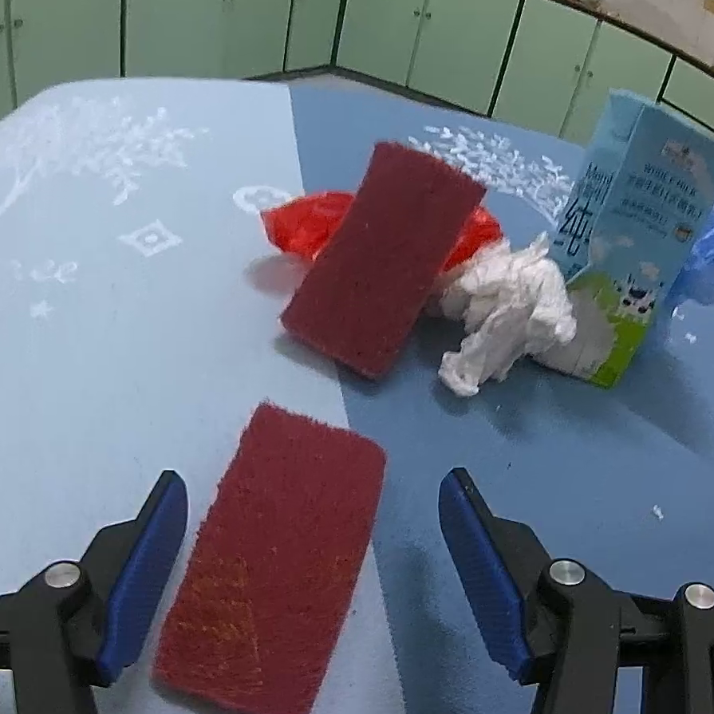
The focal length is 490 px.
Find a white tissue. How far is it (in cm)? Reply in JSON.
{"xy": [510, 297], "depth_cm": 15.7}
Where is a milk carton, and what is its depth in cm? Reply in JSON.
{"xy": [652, 179], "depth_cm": 14.2}
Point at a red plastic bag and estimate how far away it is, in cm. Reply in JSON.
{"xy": [301, 225], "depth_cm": 20.0}
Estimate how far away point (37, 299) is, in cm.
18.1
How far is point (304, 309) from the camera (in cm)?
17.8
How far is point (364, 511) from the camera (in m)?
0.126
